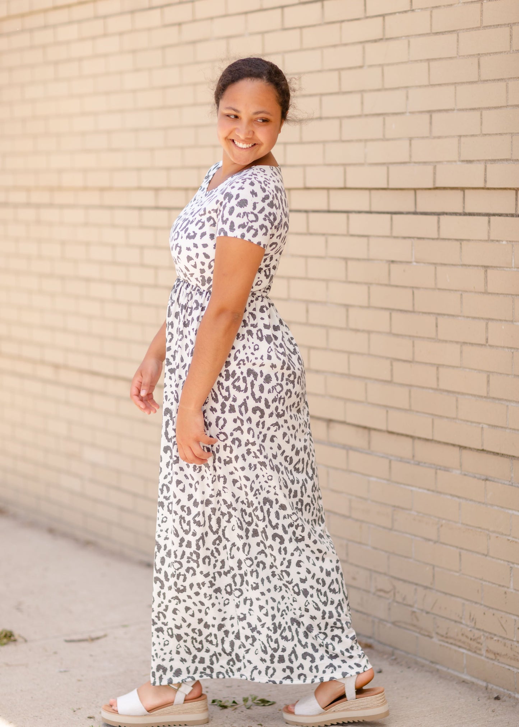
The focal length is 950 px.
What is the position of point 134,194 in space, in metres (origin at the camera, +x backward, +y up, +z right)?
(-5.35, 0.95, -0.71)

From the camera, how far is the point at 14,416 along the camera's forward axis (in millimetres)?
6500

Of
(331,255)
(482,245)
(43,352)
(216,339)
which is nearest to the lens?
(216,339)

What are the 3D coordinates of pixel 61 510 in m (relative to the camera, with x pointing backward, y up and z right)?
(-6.11, -0.95, -1.28)

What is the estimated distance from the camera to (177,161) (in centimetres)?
500

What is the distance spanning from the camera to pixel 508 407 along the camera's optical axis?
11.4ft

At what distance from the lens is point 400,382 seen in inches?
152

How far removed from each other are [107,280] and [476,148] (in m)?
2.71

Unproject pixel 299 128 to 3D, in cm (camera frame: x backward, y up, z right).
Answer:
(-423, 105, 18)

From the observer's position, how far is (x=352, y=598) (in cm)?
423

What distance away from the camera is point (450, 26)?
352 centimetres

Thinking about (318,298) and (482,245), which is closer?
(482,245)

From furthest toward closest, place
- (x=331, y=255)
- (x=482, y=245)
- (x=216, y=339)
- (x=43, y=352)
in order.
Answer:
(x=43, y=352), (x=331, y=255), (x=482, y=245), (x=216, y=339)

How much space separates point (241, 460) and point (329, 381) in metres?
1.20

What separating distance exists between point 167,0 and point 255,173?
2.40 metres

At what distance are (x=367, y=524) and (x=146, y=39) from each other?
2853 millimetres

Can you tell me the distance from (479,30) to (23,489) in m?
4.38

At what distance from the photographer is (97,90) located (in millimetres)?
5500

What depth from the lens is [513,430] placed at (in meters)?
3.45

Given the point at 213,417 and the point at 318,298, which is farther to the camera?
the point at 318,298

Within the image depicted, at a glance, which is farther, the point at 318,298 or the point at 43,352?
the point at 43,352

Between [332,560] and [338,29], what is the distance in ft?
7.26

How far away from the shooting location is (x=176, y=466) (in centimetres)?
313
